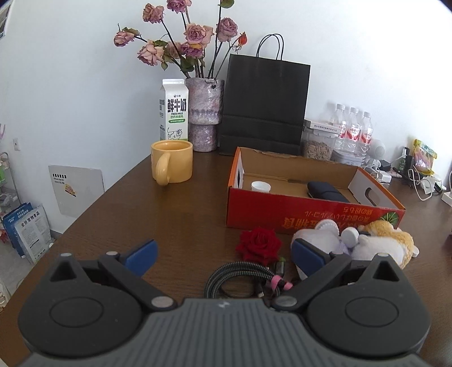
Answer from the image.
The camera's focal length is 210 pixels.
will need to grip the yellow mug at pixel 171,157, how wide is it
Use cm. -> That'd be about 9.1 cm.
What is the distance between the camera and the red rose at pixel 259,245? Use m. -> Roughly 0.252 m from the viewpoint.
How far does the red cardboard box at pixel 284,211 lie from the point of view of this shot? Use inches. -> Looks like 11.8 in.
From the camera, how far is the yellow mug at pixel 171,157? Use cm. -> Roughly 42.5 cm.
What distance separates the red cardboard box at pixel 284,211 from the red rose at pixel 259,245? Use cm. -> 7.5 cm
